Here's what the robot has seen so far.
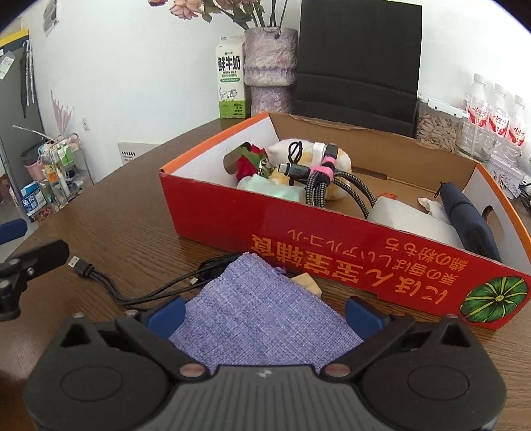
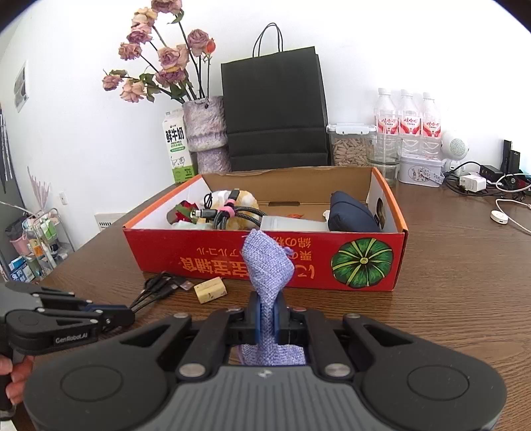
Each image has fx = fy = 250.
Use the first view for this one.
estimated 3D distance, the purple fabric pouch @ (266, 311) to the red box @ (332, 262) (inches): 2.3
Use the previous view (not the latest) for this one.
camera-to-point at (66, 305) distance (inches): 6.7
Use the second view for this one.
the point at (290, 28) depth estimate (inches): 19.4
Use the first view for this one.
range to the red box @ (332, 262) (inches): 6.6
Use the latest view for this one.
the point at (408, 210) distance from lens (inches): 15.2
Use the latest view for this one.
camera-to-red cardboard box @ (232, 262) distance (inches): 10.2
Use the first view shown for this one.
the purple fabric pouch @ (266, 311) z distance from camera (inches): 6.1
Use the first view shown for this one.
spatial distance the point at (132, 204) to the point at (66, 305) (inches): 6.4
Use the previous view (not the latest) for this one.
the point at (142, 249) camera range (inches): 8.9
